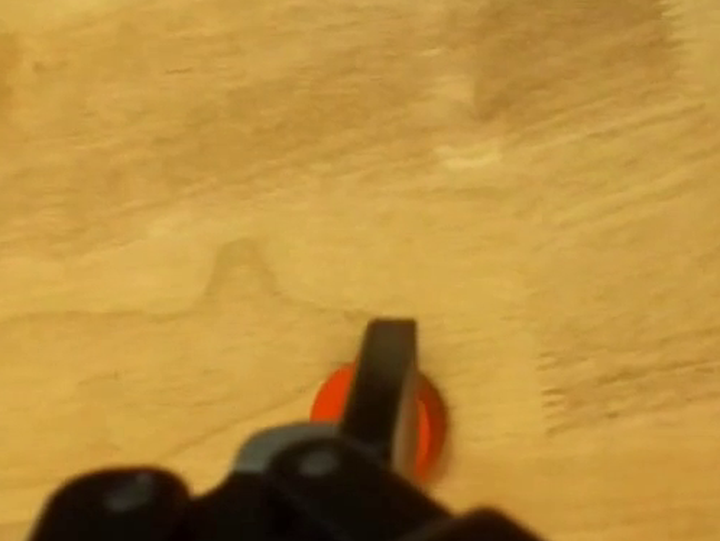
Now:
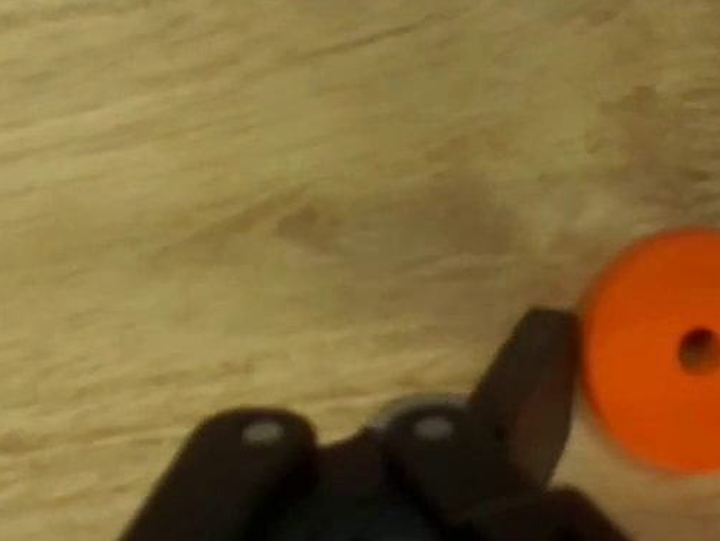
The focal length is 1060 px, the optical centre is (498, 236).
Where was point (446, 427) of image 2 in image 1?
on the gripper
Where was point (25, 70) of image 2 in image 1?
[623, 158]
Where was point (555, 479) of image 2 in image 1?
on the gripper
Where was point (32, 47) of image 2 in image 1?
[626, 145]
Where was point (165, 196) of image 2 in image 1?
[705, 221]
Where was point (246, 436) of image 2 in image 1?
on the gripper
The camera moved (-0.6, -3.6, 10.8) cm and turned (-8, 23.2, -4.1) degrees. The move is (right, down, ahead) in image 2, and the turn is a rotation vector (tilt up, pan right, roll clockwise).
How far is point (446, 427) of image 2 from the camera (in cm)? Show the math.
Same point in image 1: it moves with the camera, so can't triangulate
Depth ≈ 12.6 cm
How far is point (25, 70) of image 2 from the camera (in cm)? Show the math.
Same point in image 1: (623, 158)
Lens distortion: small
Corrected for the turn = (623, 158) rotated by (8, -23.2, 4.1) degrees = (194, -7)
Shift in x = 194 - 25 = 169 px
Pixels from centre = 194 - 498 = -304 px
Depth = (focal length * move right - pixels from centre * move ahead) / shift = (1060 * (-0.6) - (-304) * 10.8) / 169 = (-636 - (-3283.2)) / 169 = 2647.2 / 169 = 15.7 cm
